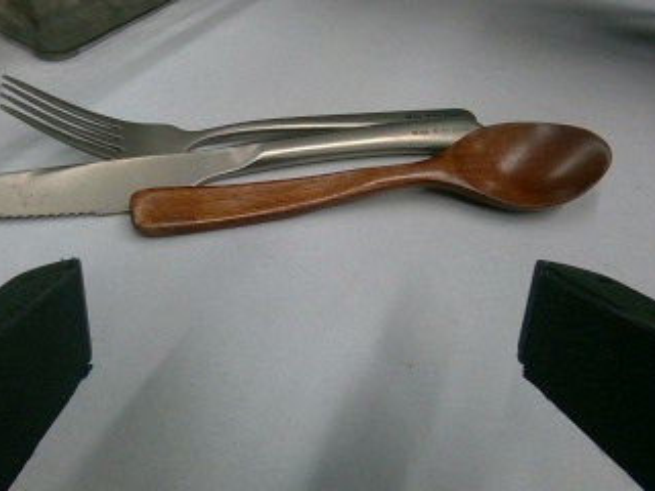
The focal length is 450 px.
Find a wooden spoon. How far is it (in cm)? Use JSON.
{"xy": [520, 166], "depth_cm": 16.9}
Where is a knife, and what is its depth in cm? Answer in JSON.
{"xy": [84, 189], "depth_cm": 14.7}
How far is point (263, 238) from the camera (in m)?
0.150
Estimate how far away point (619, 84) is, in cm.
24.9
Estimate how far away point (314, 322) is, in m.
0.133
